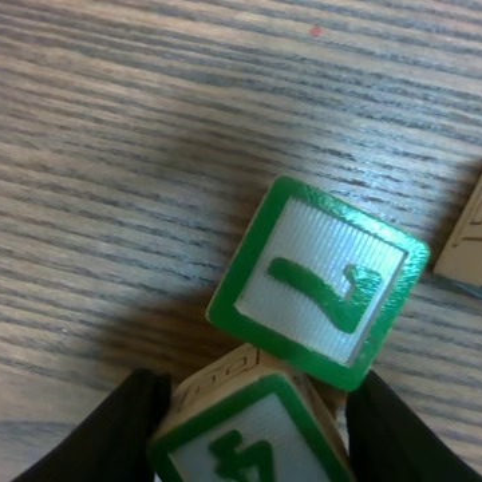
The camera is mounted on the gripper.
### What's the cube at (327, 267)'s width? Roughly is fine. Tell me briefly.
3cm wide.

### Need depth of the cube at (327, 267) from the camera. Roughly is fine. Answer in a sentence.
It's 7cm away.

